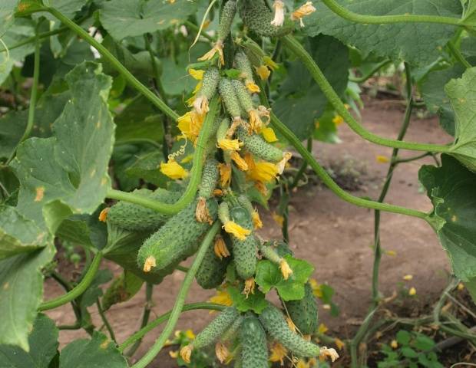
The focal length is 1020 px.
What's the depth of the cucumber at (175, 239) in this frame in cm?
Looks like 96 centimeters.
Give the depth of the plant stem at (345, 112) relative to the camera. (Unit: cm)
I'd say 104 centimeters.
What margin of depth does the surface at (470, 54) have over the green leaf at (70, 152) in cm?
About 32 centimeters.
Identify the one closer to the camera: the surface at (462, 208) or the yellow flower at (236, 230).
The yellow flower at (236, 230).
What's the distance from my viewpoint to the surface at (58, 155) in cm?
It's roughly 94 centimeters from the lens.
Compute the depth of the surface at (210, 172) in camera coordinates. (Unit: cm)
It's about 98 centimeters away.
